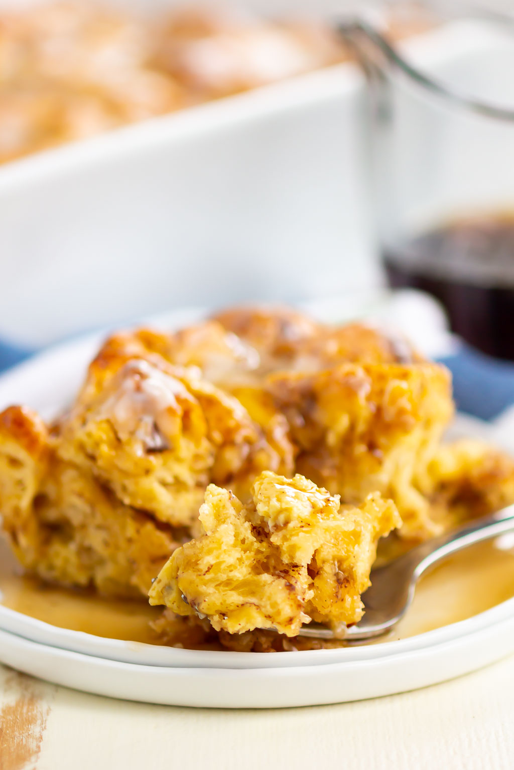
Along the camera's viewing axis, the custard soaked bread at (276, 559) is 34.0 cm out.
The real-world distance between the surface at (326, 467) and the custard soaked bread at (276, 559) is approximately 5.8 cm.
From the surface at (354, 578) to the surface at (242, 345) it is 12.4 cm.
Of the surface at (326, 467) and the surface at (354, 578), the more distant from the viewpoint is the surface at (326, 467).
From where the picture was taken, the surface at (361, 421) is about 39.3 cm away.
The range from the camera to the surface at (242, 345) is 44.6 cm.
